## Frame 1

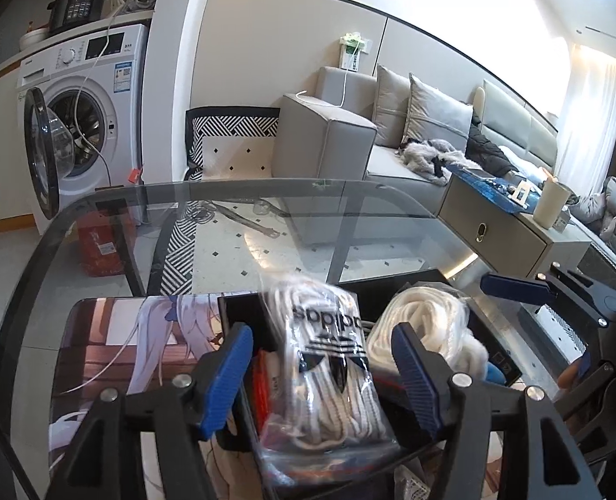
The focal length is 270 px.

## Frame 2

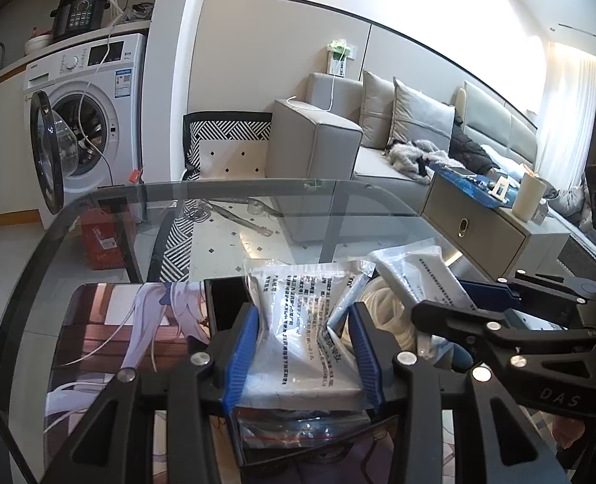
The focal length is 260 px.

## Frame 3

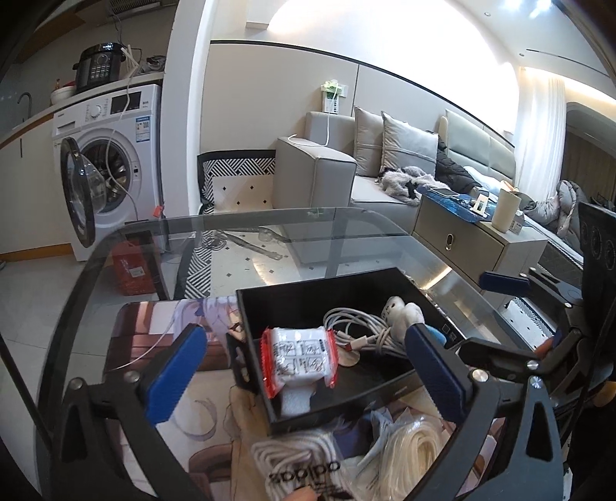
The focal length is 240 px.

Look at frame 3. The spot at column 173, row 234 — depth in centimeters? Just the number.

42

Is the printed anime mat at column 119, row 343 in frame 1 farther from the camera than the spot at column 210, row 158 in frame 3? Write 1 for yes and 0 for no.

0

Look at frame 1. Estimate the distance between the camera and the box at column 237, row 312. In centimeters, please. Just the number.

16

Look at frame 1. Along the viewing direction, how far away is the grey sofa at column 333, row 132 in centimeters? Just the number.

80

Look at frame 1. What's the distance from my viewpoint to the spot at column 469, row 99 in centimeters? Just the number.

158

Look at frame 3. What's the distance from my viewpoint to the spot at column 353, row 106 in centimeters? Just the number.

145

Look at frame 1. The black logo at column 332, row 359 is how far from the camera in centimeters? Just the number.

13

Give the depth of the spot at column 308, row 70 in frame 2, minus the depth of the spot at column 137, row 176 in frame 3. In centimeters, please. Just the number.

51

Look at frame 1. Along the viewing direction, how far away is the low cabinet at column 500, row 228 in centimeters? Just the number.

63

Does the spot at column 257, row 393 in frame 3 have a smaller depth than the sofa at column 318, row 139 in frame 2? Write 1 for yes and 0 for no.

1

